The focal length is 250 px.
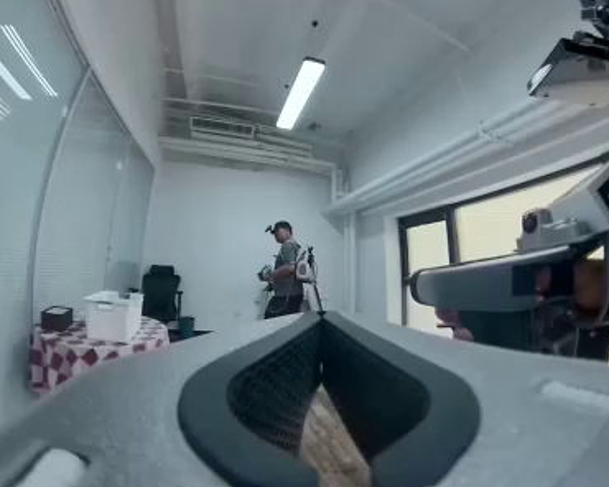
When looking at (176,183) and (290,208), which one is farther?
(290,208)

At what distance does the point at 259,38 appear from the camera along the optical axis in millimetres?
2095

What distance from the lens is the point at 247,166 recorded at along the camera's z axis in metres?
3.932

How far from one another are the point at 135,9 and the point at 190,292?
11.354 feet

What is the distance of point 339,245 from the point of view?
4.322 m

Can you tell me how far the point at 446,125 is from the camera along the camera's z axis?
2.104 metres

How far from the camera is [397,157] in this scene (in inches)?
112.76

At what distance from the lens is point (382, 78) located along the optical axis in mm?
2467

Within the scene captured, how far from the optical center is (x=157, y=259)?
3.385m

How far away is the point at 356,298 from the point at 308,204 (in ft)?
5.710

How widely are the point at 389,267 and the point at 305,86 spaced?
2548mm

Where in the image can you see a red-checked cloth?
[89,351]

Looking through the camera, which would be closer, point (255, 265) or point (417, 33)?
point (417, 33)

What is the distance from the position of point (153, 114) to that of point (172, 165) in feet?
3.206

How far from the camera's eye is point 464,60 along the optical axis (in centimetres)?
174.5

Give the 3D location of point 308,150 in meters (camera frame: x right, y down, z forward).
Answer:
(0.052, -1.473, 3.752)

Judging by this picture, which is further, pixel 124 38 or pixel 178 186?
pixel 178 186

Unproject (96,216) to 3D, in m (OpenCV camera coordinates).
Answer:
(-1.831, -0.159, 1.862)

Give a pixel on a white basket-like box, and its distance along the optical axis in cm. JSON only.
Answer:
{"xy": [112, 315], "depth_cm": 113.5}
